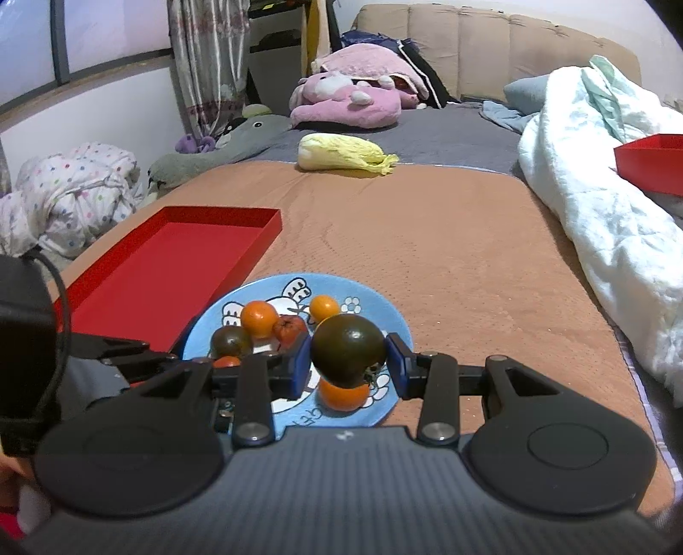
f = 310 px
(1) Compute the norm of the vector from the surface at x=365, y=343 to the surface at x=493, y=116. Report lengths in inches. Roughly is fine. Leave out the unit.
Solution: 52
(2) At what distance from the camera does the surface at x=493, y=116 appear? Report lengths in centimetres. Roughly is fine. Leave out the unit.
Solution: 112
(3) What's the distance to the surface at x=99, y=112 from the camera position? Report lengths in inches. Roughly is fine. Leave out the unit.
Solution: 39
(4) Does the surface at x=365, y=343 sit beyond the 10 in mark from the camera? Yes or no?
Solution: no
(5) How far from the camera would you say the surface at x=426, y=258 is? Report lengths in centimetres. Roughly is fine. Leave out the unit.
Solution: 39
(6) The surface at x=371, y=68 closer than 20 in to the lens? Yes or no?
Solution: no
